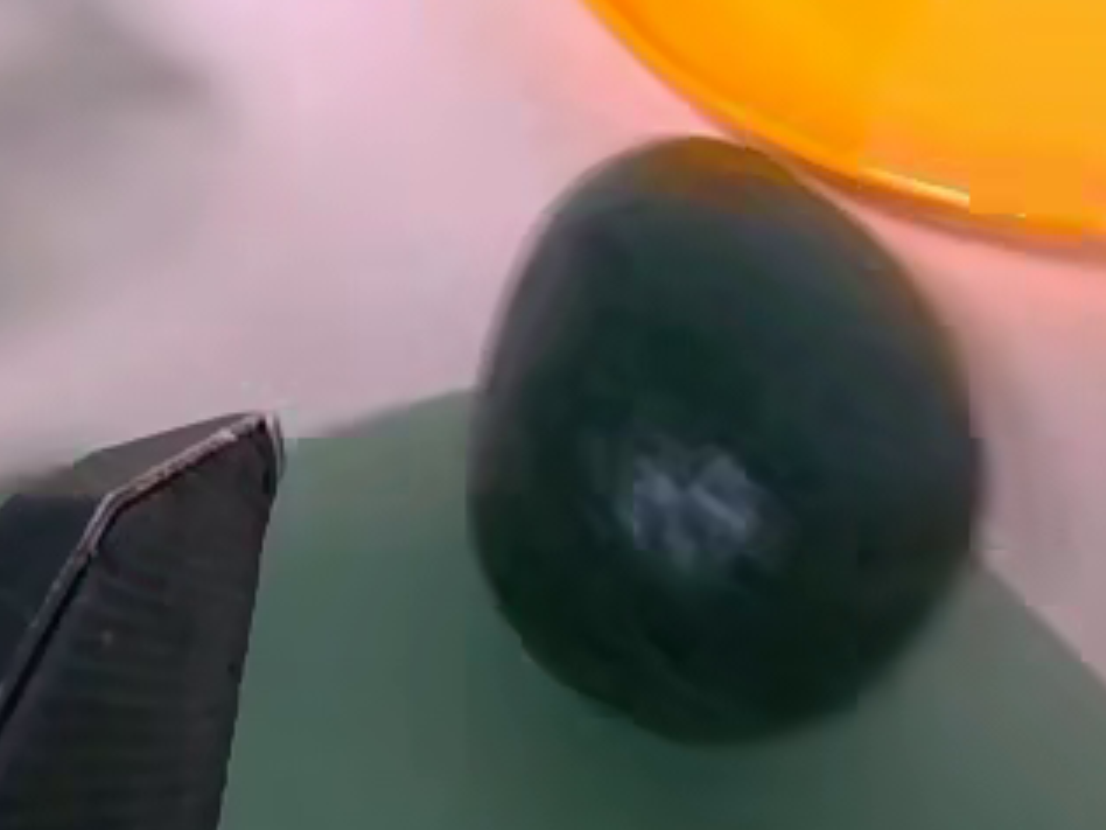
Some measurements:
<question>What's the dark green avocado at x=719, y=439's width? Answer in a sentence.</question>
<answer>A grasp on the dark green avocado at x=719, y=439 requires a jaw opening of about 0.060m.</answer>
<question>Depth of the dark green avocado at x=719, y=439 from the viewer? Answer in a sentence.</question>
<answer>From where the picture was taken, the dark green avocado at x=719, y=439 is about 0.138m away.</answer>
